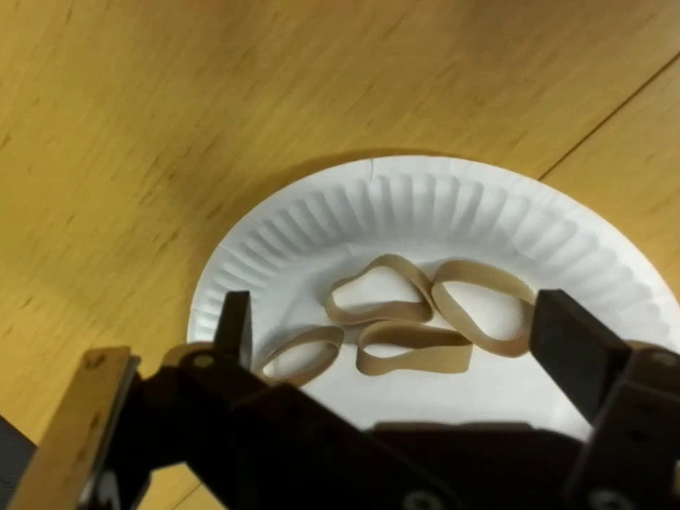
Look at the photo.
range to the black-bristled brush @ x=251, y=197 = can't see any black-bristled brush
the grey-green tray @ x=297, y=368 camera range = no grey-green tray visible
depth to the white paper plate @ x=415, y=169 = 21.3 centimetres
